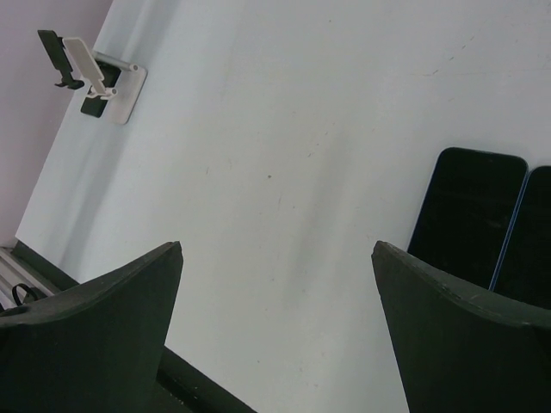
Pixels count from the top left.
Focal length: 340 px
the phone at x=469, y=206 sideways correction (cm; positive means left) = -17
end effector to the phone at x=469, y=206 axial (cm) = 11
